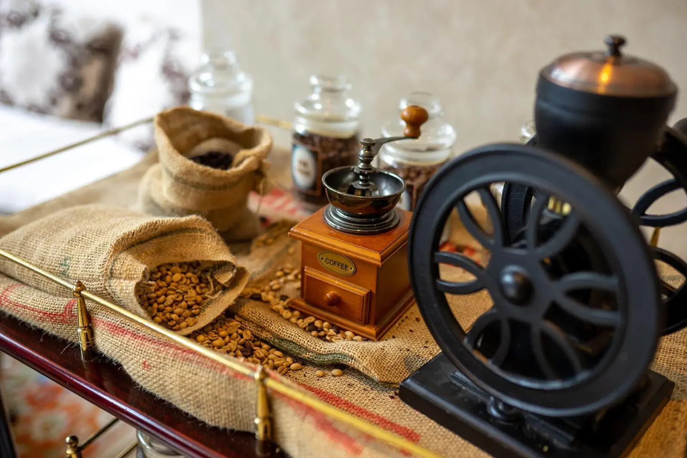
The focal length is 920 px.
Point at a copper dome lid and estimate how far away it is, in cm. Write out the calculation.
Position in the image: (610, 73)
Edges: (545, 67), (675, 84)
Span in pixels = √((675 − 545)² + (84 − 67)²) = 131 px
Real span ≈ 11.2 cm
Distance = focal length × real span / span in pixels = 920 × 11.2 / 131 = 78.7 cm
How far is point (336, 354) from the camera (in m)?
0.995
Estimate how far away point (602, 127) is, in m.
0.789
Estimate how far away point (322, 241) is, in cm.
102.9
